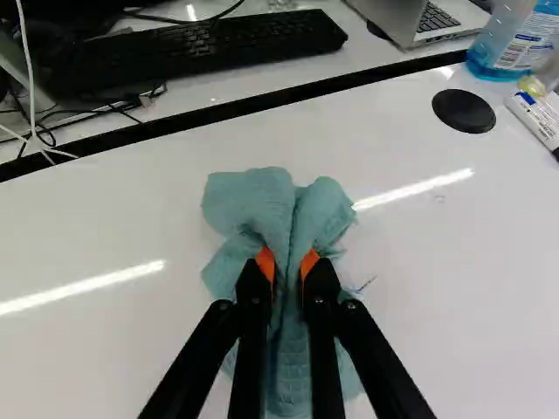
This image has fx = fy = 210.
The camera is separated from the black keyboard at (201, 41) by 31 cm.
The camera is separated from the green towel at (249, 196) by 15 cm.
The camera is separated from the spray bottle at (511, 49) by 27 cm.
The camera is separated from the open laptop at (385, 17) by 34 cm.
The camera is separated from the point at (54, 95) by 28 cm.
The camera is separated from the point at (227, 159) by 27 cm.
